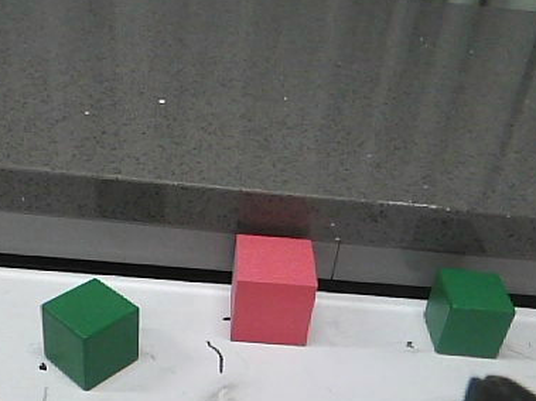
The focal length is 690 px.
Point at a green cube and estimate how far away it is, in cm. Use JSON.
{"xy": [89, 324], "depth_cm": 46.0}
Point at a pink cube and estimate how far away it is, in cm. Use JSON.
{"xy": [275, 278], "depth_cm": 50.1}
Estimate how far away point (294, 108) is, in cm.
66.8
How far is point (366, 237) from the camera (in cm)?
55.8
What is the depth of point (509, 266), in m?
0.575
